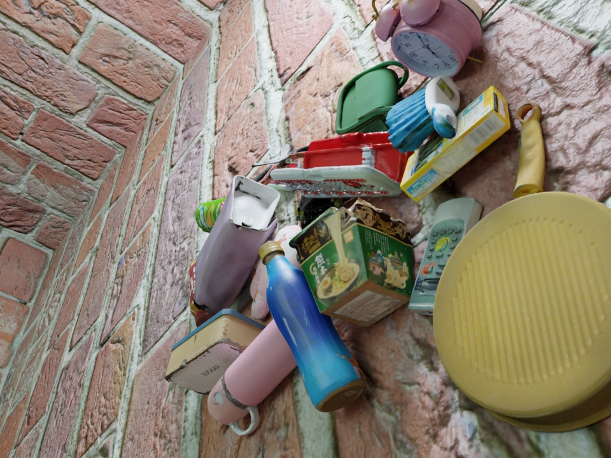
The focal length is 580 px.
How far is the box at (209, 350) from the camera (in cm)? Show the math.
Edge pixels: (239, 312), (176, 385)
Real size ≈ 14.6 cm
Size in pixels = √((239 − 176)² + (385 − 312)²) = 96 px
Distance from the camera = focal length × real size ÷ size in pixels = 580 × 14.6 ÷ 96 = 88.2 cm
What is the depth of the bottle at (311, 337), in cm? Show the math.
Edge pixels: (269, 241), (345, 406)
Real size ≈ 21.4 cm
Size in pixels = √((345 − 269)² + (406 − 241)²) = 182 px
Distance from the camera = focal length × real size ÷ size in pixels = 580 × 21.4 ÷ 182 = 68.2 cm
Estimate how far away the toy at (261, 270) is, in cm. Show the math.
Edge pixels: (300, 227), (250, 313)
Real size ≈ 15.4 cm
Size in pixels = √((300 − 250)² + (313 − 227)²) = 99 px
Distance from the camera = focal length × real size ÷ size in pixels = 580 × 15.4 ÷ 99 = 90.2 cm
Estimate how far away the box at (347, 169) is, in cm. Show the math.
Edge pixels: (270, 171), (404, 168)
Real size ≈ 18.5 cm
Size in pixels = √((404 − 270)² + (171 − 168)²) = 134 px
Distance from the camera = focal length × real size ÷ size in pixels = 580 × 18.5 ÷ 134 = 80.1 cm
